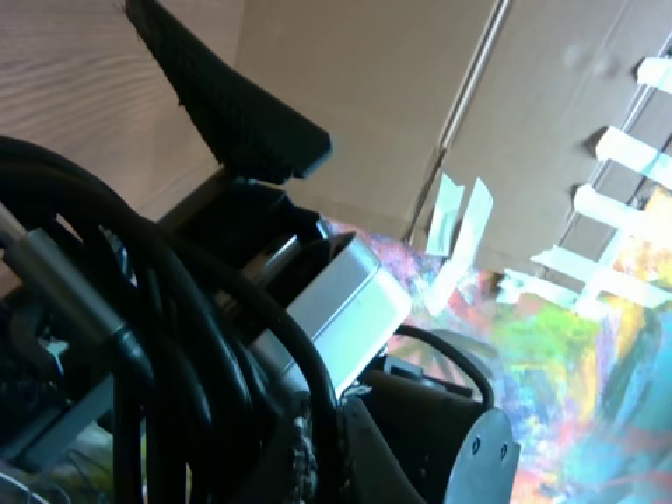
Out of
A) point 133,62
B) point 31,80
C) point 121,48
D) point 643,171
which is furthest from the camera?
point 643,171

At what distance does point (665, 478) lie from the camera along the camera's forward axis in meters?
1.27

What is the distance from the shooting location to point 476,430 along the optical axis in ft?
0.50

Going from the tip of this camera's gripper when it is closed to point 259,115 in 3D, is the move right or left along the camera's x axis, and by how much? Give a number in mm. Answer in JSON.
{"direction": "left", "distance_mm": 24}

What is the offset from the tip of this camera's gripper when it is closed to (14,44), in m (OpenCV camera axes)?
(-0.233, -0.186, 0.233)

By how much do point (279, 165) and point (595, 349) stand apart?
1.17 metres

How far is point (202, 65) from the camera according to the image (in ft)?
0.48

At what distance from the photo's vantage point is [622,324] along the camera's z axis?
1056mm

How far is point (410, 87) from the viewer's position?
0.87 metres

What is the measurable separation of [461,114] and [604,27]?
0.910 feet

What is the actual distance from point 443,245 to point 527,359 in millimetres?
387

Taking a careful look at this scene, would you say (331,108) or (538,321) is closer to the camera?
(331,108)

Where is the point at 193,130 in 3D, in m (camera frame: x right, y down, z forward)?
(-0.239, -0.203, 0.763)

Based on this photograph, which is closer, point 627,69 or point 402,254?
point 627,69

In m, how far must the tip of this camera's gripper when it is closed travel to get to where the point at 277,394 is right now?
0.01

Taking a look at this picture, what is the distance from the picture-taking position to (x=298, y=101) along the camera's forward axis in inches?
35.16

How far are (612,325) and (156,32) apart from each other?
46.56 inches

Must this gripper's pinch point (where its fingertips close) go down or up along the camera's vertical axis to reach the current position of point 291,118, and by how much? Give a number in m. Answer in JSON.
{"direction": "up", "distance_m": 0.079}

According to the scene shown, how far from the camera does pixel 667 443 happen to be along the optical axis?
121.0cm

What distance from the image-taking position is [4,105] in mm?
337

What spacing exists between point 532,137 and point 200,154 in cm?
63.9

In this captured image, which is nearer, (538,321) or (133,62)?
(133,62)

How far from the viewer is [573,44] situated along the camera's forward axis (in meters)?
0.81

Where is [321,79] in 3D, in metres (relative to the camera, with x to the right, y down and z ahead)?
(-0.029, -0.331, 0.872)

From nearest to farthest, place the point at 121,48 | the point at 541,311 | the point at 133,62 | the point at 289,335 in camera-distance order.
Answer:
the point at 289,335
the point at 121,48
the point at 133,62
the point at 541,311

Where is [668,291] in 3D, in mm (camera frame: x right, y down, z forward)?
(738, 89, 1004)

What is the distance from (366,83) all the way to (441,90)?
0.14m
